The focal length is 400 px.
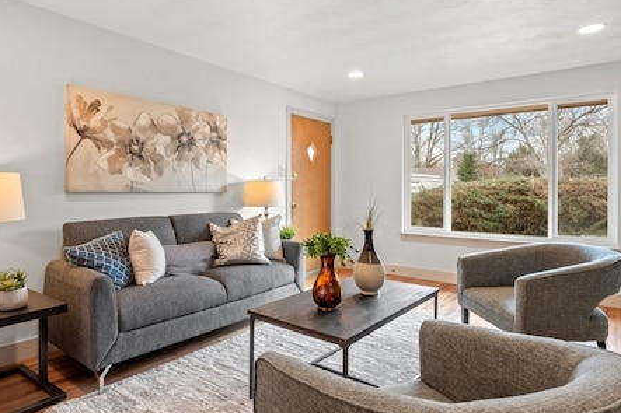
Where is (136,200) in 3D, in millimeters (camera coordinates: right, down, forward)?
(-1425, -51, 3187)

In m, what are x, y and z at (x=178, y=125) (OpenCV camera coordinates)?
(-1.16, -0.72, 3.42)

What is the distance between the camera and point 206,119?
3681 millimetres

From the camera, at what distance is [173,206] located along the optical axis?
11.4 ft

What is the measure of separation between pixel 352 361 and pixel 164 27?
2.72m

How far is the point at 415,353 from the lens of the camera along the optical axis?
283 cm

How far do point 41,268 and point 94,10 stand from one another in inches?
69.9

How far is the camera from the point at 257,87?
4288mm

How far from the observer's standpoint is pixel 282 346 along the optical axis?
2861 mm

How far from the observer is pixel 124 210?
3.10 m

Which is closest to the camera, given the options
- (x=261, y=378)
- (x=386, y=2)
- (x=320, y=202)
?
(x=261, y=378)

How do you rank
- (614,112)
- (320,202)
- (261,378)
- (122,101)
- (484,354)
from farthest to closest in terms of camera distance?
(320,202)
(614,112)
(122,101)
(484,354)
(261,378)

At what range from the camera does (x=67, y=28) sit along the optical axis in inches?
105

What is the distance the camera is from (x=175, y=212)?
3504mm

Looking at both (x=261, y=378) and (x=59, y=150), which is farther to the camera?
(x=59, y=150)

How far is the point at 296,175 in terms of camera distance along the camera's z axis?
4942 mm

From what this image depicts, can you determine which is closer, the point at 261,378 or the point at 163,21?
the point at 261,378

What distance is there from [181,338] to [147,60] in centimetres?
221

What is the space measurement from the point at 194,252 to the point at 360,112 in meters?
3.21

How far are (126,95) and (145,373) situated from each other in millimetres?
2039

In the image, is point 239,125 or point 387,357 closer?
point 387,357

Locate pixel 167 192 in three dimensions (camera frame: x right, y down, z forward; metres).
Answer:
(-1.25, -0.13, 3.40)

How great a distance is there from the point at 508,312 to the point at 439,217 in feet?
8.51
